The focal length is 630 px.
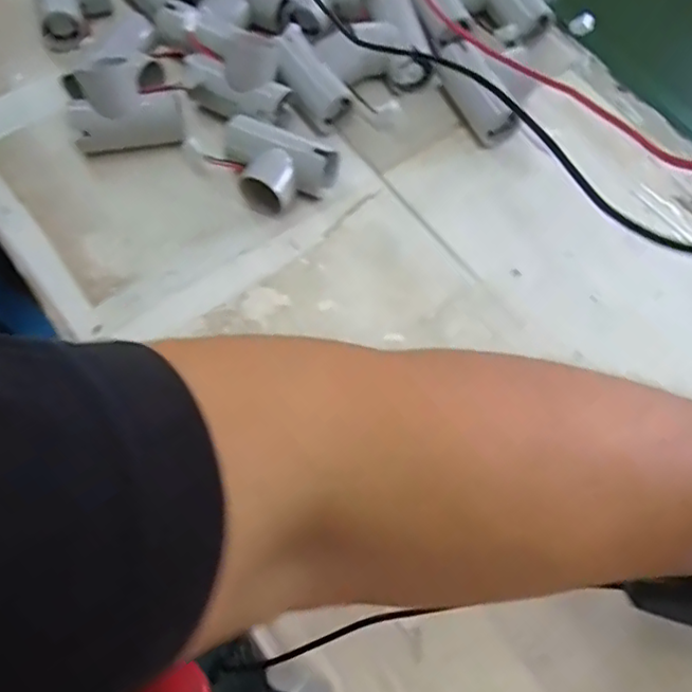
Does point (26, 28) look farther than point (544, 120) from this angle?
Yes

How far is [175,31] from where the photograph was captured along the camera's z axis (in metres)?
0.485

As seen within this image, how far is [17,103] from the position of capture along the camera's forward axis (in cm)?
49.2

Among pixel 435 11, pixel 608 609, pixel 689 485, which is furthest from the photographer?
pixel 435 11

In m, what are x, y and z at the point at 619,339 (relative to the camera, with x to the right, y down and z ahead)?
(0.181, -0.004, 0.412)

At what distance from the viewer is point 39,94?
48.4cm

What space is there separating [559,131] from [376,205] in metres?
0.145

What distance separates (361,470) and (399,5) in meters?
0.450

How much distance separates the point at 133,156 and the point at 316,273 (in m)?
0.172

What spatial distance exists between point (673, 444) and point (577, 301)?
0.234 m

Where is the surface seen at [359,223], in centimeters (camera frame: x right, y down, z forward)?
(1.0, -8.3, 44.1)

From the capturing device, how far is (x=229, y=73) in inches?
18.19

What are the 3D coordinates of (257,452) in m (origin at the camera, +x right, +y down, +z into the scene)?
(-0.021, 0.026, 0.151)

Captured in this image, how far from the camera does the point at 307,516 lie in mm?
161

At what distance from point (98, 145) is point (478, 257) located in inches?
11.08

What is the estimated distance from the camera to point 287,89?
0.460 meters

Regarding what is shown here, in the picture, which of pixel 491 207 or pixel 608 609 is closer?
pixel 608 609

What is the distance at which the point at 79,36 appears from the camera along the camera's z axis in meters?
0.511

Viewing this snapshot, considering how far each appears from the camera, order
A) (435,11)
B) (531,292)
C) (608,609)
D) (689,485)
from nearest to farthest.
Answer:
1. (689,485)
2. (608,609)
3. (531,292)
4. (435,11)

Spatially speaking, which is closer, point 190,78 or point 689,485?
point 689,485

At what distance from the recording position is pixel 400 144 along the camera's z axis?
1.561 feet

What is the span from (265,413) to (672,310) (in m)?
0.349

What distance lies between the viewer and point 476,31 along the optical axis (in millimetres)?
497
